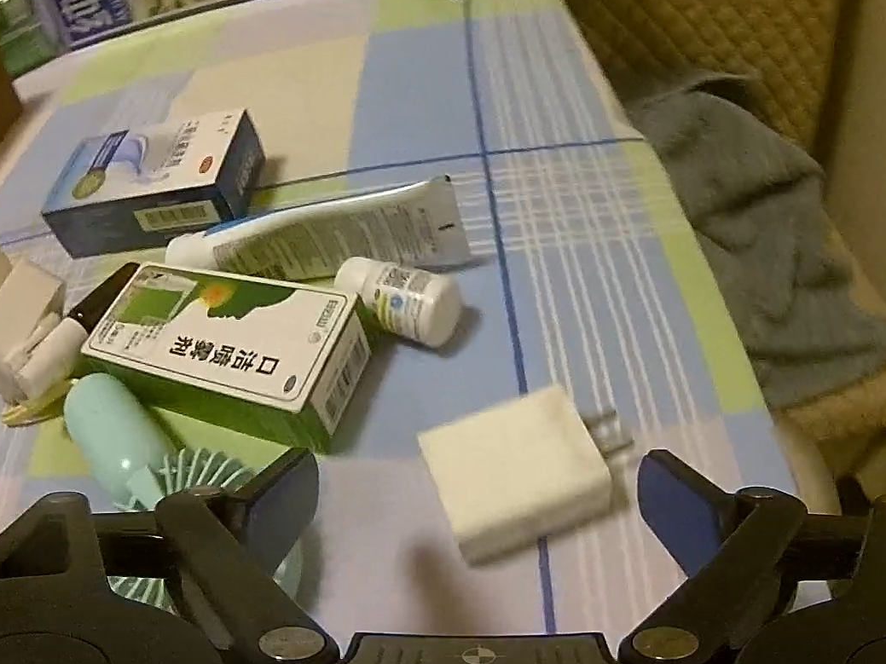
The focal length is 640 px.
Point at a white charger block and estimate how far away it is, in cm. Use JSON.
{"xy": [519, 472], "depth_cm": 19.2}
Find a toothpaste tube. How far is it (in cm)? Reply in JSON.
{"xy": [410, 222], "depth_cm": 26.4}
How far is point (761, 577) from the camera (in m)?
0.067
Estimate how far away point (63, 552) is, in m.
0.069
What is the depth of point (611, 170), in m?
0.325
